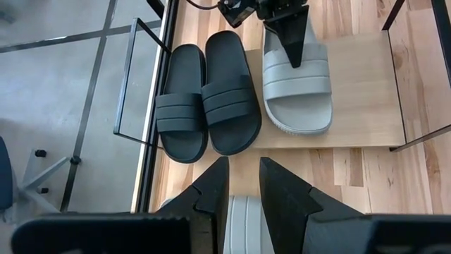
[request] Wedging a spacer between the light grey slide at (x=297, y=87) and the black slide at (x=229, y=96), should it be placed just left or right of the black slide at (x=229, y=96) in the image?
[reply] right
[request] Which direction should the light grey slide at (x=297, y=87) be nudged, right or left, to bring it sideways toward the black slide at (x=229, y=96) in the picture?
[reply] left
